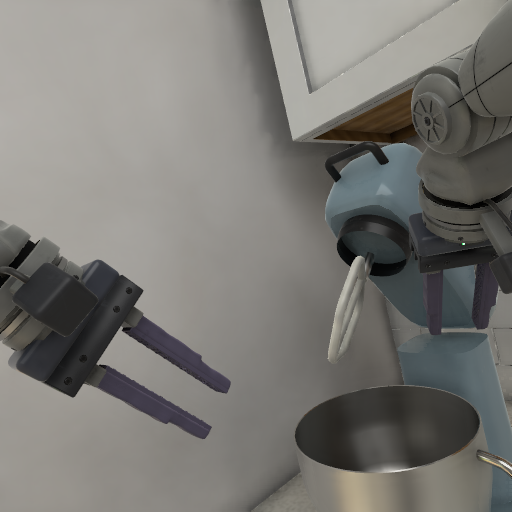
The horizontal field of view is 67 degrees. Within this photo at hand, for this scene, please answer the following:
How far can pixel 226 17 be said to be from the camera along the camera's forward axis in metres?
0.77

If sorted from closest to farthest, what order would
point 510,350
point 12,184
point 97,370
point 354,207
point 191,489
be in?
1. point 97,370
2. point 354,207
3. point 12,184
4. point 191,489
5. point 510,350

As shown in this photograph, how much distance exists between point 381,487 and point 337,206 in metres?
0.30

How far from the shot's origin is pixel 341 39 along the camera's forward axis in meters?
0.59

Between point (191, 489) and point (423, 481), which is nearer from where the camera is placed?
point (423, 481)

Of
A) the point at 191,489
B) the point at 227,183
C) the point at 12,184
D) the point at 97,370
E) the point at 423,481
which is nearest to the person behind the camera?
the point at 97,370

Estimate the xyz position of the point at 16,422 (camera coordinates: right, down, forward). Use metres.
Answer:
(-0.280, 0.195, 0.456)

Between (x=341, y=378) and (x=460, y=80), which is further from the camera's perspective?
(x=341, y=378)

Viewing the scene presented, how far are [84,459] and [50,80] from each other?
50.8cm

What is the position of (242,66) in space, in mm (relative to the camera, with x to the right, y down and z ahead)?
(-27, -380, 781)

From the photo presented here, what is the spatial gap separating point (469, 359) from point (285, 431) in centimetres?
36.1

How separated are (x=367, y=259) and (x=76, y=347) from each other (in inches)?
13.04

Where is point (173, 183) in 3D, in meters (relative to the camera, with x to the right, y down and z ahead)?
(-0.135, -0.119, 0.639)

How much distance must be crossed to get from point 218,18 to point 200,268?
1.630 feet

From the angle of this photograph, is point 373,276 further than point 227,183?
No

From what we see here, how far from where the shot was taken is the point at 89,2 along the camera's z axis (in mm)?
593

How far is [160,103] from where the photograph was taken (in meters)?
0.65

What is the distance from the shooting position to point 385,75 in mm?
541

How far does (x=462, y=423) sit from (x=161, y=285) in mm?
439

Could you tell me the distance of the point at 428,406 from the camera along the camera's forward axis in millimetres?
497

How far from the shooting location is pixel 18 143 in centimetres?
50.2

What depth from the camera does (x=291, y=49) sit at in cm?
65.4

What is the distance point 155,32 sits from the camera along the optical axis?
661 mm
